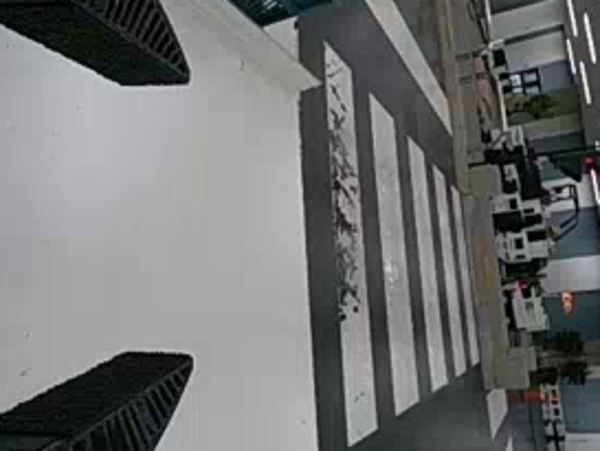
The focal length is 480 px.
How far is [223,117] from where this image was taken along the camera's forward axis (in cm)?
55.9

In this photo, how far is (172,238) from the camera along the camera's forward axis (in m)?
0.464

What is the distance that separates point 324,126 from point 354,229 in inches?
25.09

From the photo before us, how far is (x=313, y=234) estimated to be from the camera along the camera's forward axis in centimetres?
238.1

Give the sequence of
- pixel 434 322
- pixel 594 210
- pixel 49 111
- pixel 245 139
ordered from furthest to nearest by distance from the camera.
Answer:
1. pixel 594 210
2. pixel 434 322
3. pixel 245 139
4. pixel 49 111

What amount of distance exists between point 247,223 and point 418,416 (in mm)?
3321

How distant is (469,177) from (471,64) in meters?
1.833

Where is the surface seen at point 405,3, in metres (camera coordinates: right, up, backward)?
(1.142, 2.409, -5.003)

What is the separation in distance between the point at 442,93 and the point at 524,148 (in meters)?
3.191

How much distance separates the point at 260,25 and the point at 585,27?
39.526 feet

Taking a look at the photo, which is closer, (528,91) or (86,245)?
(86,245)

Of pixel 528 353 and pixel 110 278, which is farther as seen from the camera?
pixel 528 353

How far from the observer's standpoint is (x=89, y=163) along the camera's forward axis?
0.400 m

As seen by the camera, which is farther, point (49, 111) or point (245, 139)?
point (245, 139)

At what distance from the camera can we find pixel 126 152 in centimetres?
43.3

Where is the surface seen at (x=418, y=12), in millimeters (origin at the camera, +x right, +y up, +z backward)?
(1445, 2603, -5611)

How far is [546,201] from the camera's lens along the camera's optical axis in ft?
31.901

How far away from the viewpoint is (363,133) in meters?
3.222

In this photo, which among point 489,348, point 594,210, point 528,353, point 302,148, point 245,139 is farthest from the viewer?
point 594,210

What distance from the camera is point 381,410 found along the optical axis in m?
2.831

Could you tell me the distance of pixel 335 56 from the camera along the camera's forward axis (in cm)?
295.8

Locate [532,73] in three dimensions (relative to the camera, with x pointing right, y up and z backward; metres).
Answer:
(7.217, 4.724, -13.870)

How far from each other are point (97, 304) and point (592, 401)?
48.257 feet
